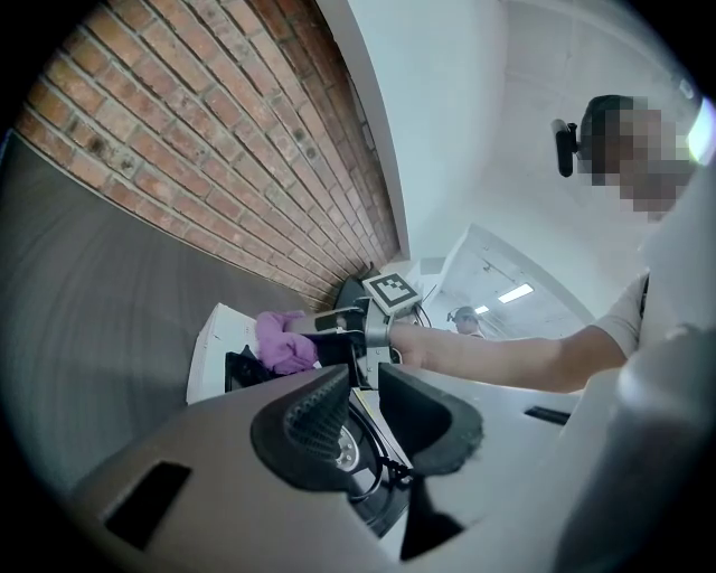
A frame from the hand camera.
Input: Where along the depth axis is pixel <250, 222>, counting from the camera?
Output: 45.9 centimetres
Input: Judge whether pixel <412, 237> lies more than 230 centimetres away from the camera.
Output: no
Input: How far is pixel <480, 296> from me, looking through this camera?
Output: 415.1 centimetres
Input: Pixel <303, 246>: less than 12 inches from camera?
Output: no
